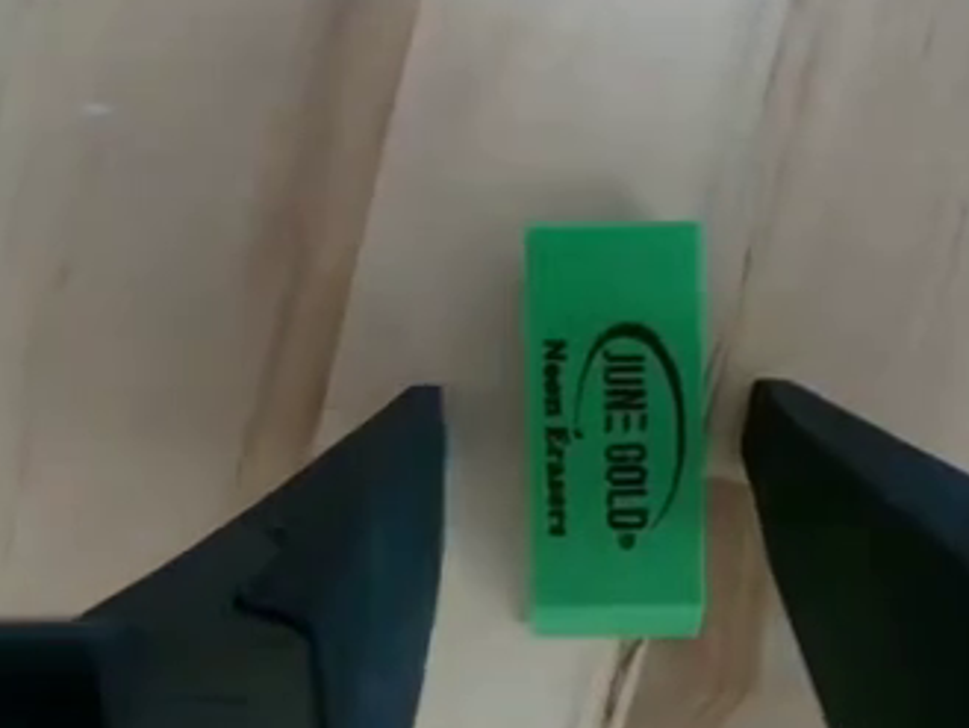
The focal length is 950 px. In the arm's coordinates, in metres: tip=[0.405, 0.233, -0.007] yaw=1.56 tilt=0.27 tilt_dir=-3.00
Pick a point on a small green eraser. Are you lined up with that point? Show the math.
Small green eraser: at (614, 425)
Spot straight below the gripper: (611, 423)
Gap right in the picture: about 0.000 m
Gap up in the picture: about 0.004 m
Picture right, in the arm's axes = (cos(yaw), sin(yaw)) = (cos(1.56), sin(1.56)) = (0.011, 1.000)
Picture up, in the arm's axes = (-sin(yaw), cos(yaw)) = (-1.000, 0.011)
Move = gap right * picture right + gap up * picture up = 0.000 * (0.011, 1.000) + 0.004 * (-1.000, 0.011) = (-0.004, 0.000) m
Target = tip + move = (0.405, 0.233) + (-0.004, 0.000) = (0.401, 0.233) m
Length of the move = sqrt((-0.004)^2 + 0.000^2) = 0.004 m
Lined up (within 0.02 m)? 0.004 < 0.02, so yes
